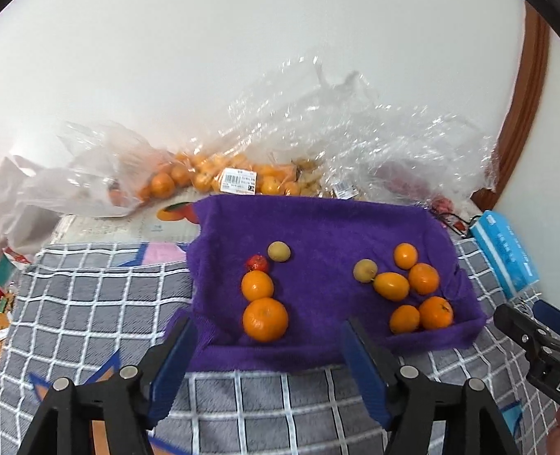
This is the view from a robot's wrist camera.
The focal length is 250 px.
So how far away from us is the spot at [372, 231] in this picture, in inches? 13.8 in
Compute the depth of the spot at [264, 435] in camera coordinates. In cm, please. 15.4 cm
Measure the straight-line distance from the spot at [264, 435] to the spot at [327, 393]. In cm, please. 6.9 cm
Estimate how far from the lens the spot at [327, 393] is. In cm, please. 18.9 cm
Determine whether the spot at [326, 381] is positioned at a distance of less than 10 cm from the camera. No
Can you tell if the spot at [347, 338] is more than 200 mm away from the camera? No
